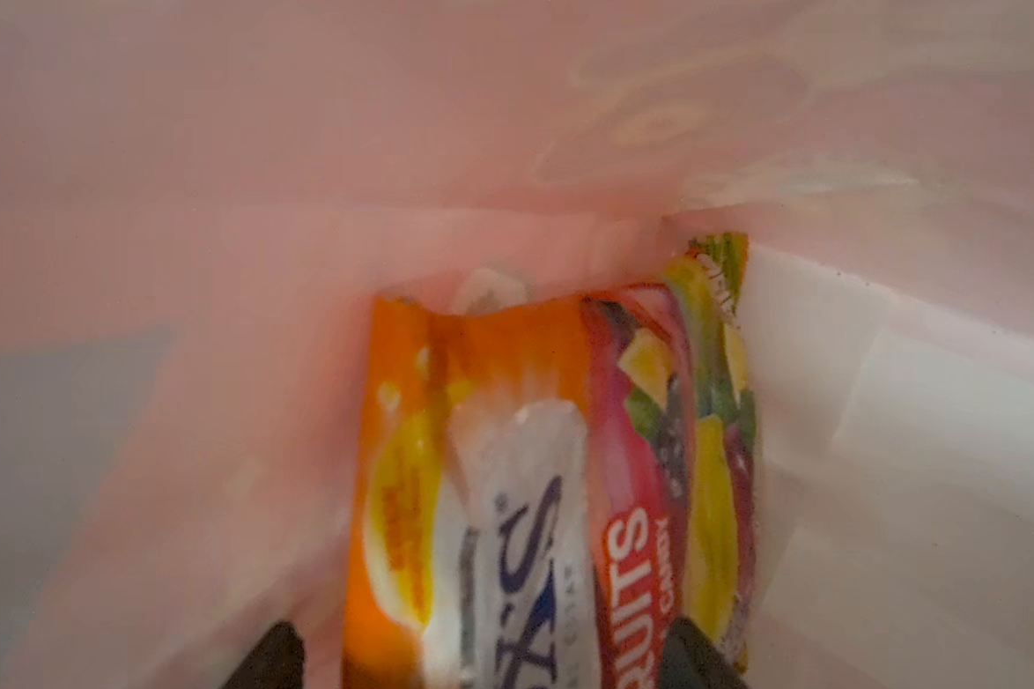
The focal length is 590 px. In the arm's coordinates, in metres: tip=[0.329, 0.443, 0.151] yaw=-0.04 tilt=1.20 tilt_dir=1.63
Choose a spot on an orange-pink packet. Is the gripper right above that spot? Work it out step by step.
Orange-pink packet: at (518, 522)
Going straight down, the gripper lands at: (474, 651)
Error right in the picture ≈ 0.010 m
Error up in the picture ≈ 0.013 m
Picture right, in the arm's axes = (cos(yaw), sin(yaw)) = (cos(-0.04), sin(-0.04)) = (0.999, -0.040)
Picture up, in the arm's axes = (-sin(yaw), cos(yaw)) = (0.040, 0.999)
Move = error right × picture right + error up × picture up = 0.010 × (0.999, -0.040) + 0.013 × (0.040, 0.999) = (0.011, 0.013) m
Target = tip + move = (0.329, 0.443) + (0.011, 0.013) = (0.340, 0.456) m
Distance to move = √(0.011² + 0.013²) = 0.017 m
Lined up (within 0.02 m)? 0.017 < 0.02, so yes
